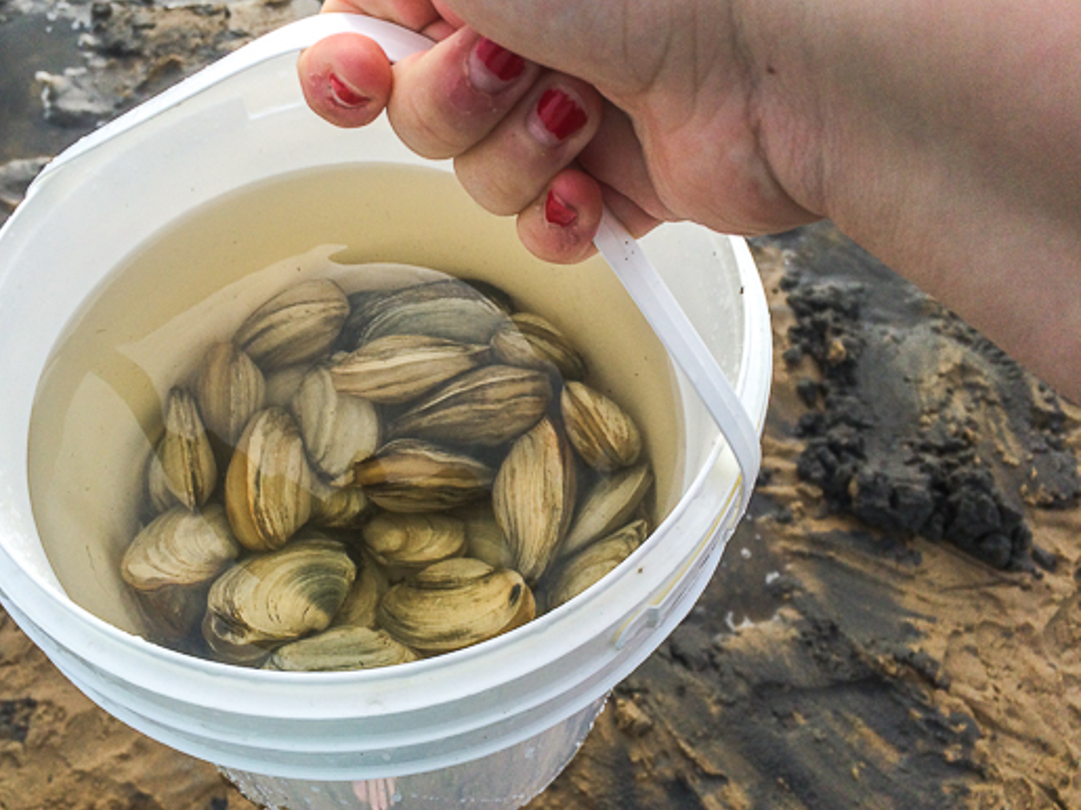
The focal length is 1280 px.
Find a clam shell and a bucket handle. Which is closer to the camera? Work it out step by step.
Clam shell: at (536, 496), depth ≈ 37.2 cm
Bucket handle: at (609, 227), depth ≈ 32.5 cm
Depths: 32.5 < 37.2
Closer to the camera: bucket handle
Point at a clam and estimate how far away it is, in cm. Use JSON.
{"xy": [479, 408], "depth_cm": 38.9}
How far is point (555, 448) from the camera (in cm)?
38.0
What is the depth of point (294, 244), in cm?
44.6
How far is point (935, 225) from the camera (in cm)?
29.0
